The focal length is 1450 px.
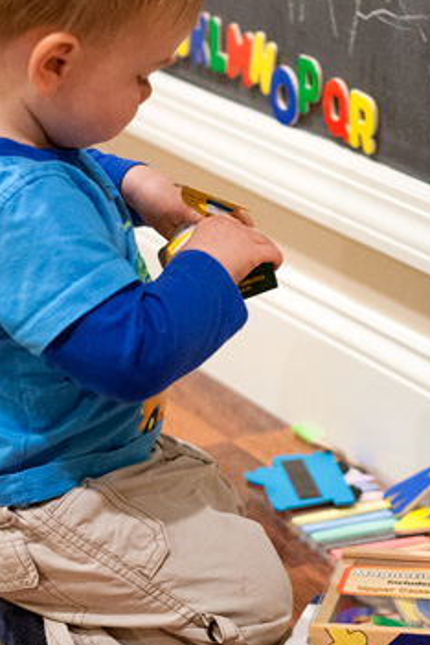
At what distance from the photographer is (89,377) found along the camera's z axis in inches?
41.4

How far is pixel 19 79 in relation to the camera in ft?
3.50

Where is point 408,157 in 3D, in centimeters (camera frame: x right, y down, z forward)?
(19, -16, 141)

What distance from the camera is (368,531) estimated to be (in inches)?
55.0

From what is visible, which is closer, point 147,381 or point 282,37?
point 147,381

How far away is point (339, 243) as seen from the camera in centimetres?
153

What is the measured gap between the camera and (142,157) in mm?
1834

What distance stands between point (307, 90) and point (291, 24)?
7 cm

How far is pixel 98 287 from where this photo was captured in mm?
1029

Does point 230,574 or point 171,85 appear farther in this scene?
point 171,85

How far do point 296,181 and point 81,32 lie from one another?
0.55 m

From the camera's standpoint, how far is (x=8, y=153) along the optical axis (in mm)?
1079

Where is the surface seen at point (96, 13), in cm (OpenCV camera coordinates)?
(-8, -22, 103)

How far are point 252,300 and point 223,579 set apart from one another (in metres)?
0.52

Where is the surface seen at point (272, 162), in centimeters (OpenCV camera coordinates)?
(6, -17, 158)

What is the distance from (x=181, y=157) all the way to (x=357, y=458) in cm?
43

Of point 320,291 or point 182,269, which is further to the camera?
point 320,291

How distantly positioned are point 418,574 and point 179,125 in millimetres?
714

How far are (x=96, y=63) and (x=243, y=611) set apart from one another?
458 millimetres

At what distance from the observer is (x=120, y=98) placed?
108cm

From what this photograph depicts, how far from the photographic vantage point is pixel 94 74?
1063 mm
